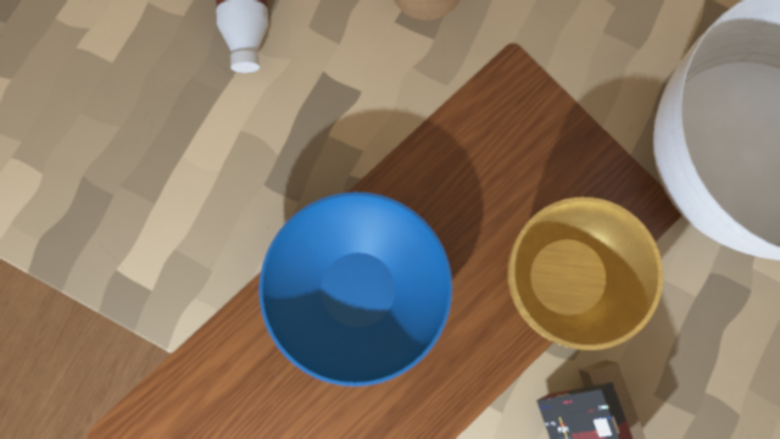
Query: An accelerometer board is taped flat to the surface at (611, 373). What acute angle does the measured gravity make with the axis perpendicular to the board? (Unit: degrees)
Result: 1
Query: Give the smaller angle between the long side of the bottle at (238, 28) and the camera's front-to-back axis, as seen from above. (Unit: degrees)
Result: 3
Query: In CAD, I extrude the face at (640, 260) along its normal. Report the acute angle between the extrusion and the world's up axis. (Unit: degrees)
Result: 75
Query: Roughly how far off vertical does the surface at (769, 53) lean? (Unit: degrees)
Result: 22
